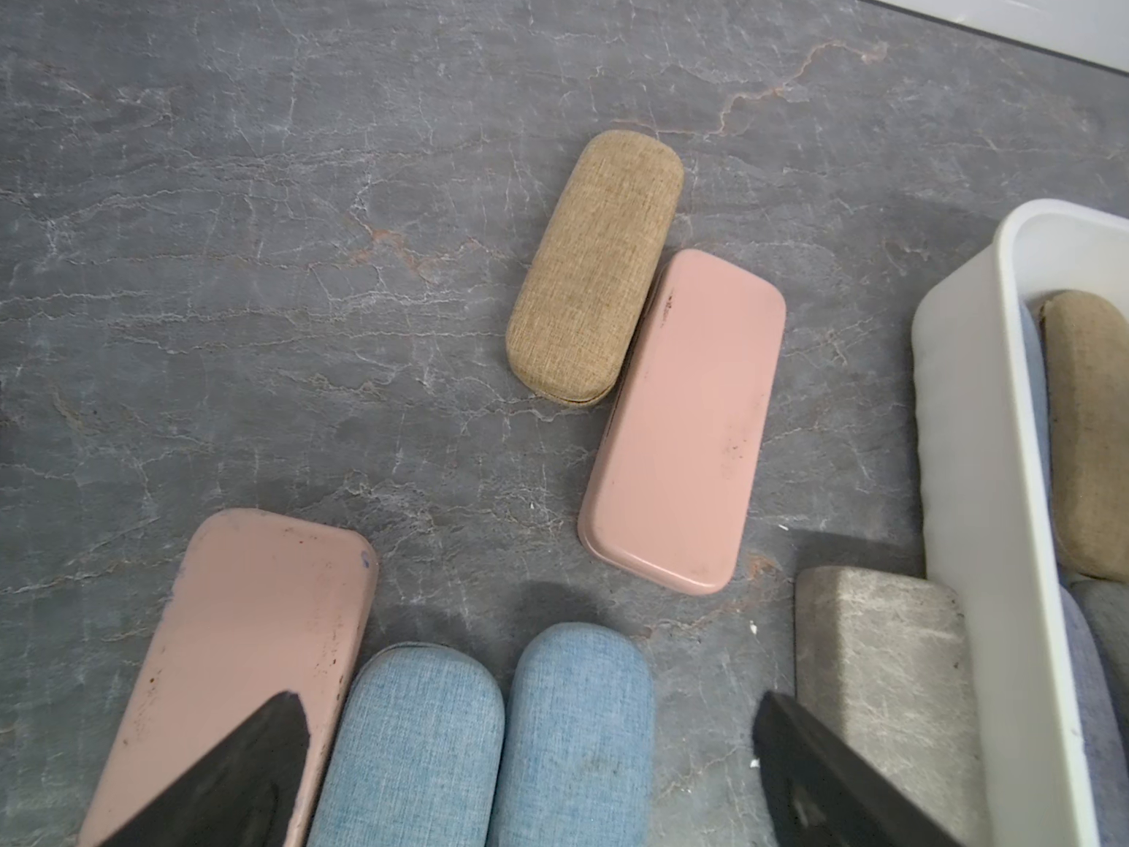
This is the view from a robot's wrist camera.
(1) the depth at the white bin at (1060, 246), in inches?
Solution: 10.8
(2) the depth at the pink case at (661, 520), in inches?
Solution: 8.6
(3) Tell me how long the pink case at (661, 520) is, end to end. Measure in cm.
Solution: 16.2
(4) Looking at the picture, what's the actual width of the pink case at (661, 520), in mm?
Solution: 72
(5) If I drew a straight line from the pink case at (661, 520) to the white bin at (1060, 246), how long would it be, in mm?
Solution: 279
